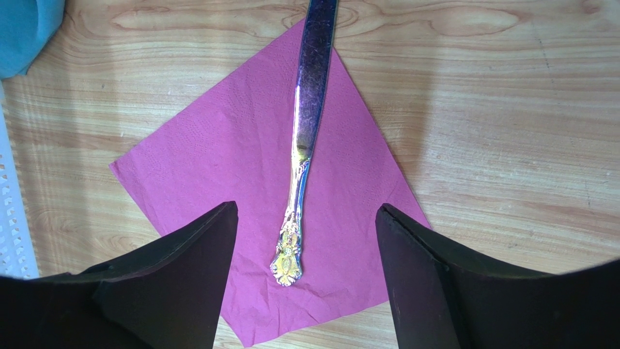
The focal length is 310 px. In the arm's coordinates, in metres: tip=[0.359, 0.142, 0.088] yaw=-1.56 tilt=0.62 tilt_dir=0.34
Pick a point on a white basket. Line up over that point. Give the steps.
White basket: pixel (18, 262)
Spot straight below the gripper: (329, 168)
Offset right in the image ≈ -0.296 m
Offset up in the image ≈ -0.106 m
Image right, in the arm's axes = (cos(yaw), sin(yaw)) = (cos(-1.56), sin(-1.56)) = (0.011, -1.000)
Image up, in the arm's axes = (-sin(yaw), cos(yaw)) = (1.000, 0.011)
Move = offset right × image right + offset up × image up = -0.296 × (0.011, -1.000) + (-0.106) × (1.000, 0.011) = (-0.109, 0.295) m
Target = tip + move = (0.359, 0.142) + (-0.109, 0.295) = (0.250, 0.437) m
Length of the move = √((-0.109)² + 0.295²) = 0.314 m
Lined up to begin with (within 0.02 m)? 0.314 ≥ 0.02, so no
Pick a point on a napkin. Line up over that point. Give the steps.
Napkin: pixel (211, 159)
Spot straight below the gripper: (329, 168)
Offset right in the image ≈ -0.090 m
Offset up in the image ≈ 0.002 m
Image right, in the arm's axes = (cos(yaw), sin(yaw)) = (cos(-1.56), sin(-1.56)) = (0.011, -1.000)
Image up, in the arm's axes = (-sin(yaw), cos(yaw)) = (1.000, 0.011)
Move = offset right × image right + offset up × image up = -0.090 × (0.011, -1.000) + 0.002 × (1.000, 0.011) = (0.001, 0.090) m
Target = tip + move = (0.359, 0.142) + (0.001, 0.090) = (0.360, 0.232) m
Length of the move = √(0.001² + 0.090²) = 0.090 m
Lined up to begin with (within 0.02 m)? 0.090 ≥ 0.02, so no
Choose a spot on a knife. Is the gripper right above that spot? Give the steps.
Knife: pixel (317, 37)
Spot straight below the gripper: (329, 168)
Offset right in the image ≈ -0.007 m
Offset up in the image ≈ 0.084 m
Image right, in the arm's axes = (cos(yaw), sin(yaw)) = (cos(-1.56), sin(-1.56)) = (0.011, -1.000)
Image up, in the arm's axes = (-sin(yaw), cos(yaw)) = (1.000, 0.011)
Move = offset right × image right + offset up × image up = -0.007 × (0.011, -1.000) + 0.084 × (1.000, 0.011) = (0.084, 0.008) m
Target = tip + move = (0.359, 0.142) + (0.084, 0.008) = (0.443, 0.150) m
Length of the move = √(0.084² + 0.008²) = 0.084 m
Lined up (within 0.02 m)? 0.084 ≥ 0.02, so no
